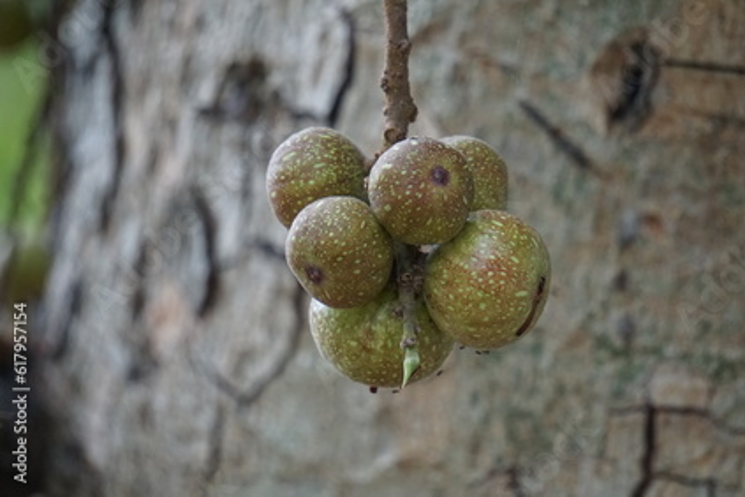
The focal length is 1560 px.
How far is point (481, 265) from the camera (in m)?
0.338
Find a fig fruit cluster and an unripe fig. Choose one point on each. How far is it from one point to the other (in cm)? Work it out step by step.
Fig fruit cluster: pixel (386, 226), depth ≈ 34.4 cm
Unripe fig: pixel (376, 341), depth ≈ 34.4 cm
Gap across the image ≈ 2.5 cm
Depth gap = 34.4 - 34.4 = 0.0 cm
Distance = √(gap across the image² + depth gap²) = √(2.5² + 0.0²) = 2.5 cm
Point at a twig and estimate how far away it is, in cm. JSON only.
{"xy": [407, 309], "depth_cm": 33.5}
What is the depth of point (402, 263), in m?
0.351
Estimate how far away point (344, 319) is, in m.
0.350
